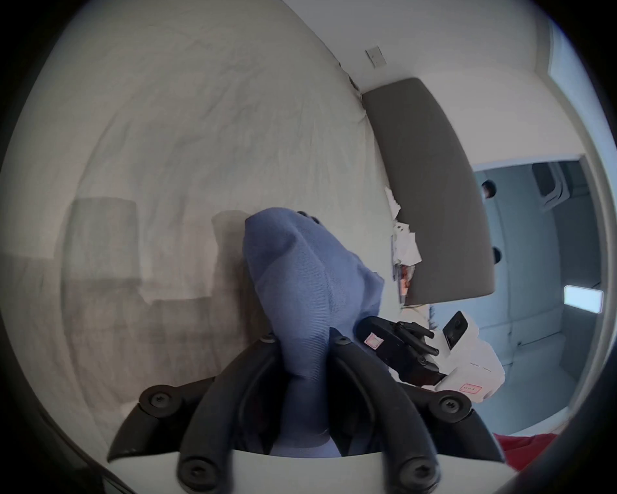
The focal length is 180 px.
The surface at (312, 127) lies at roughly 0.236 meters from the camera.
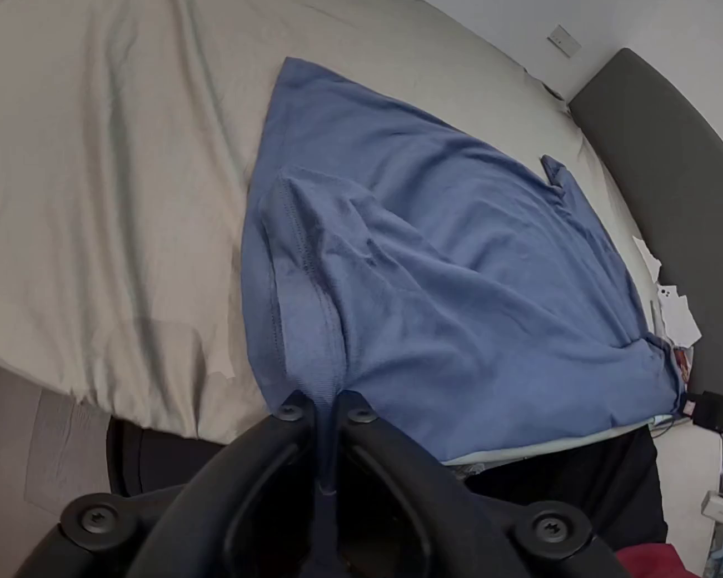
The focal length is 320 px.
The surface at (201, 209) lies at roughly 0.180 meters from the camera.
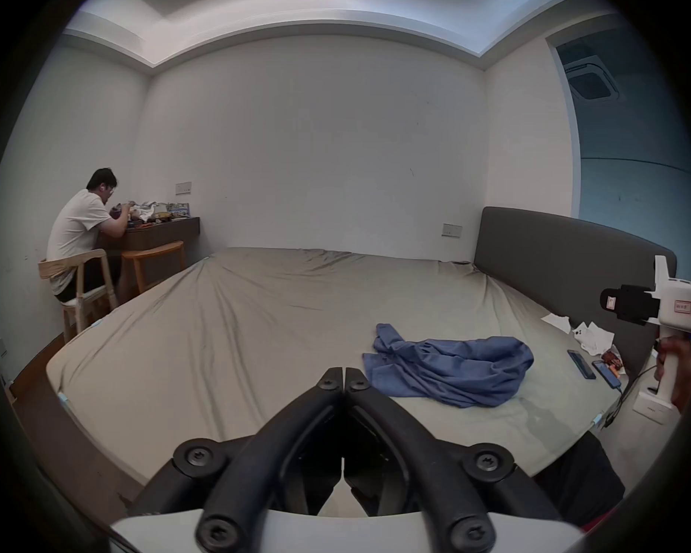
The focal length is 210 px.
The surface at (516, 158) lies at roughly 1.000 meters from the camera.
